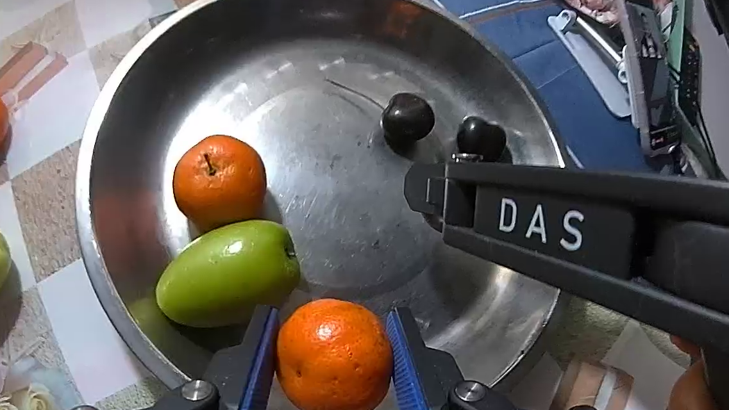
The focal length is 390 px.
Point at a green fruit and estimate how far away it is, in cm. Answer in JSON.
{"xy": [241, 266], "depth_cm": 13.6}
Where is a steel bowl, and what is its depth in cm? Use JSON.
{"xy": [294, 66], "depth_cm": 21.2}
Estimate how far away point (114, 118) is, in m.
0.154
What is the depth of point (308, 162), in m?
0.193
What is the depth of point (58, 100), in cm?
18.0
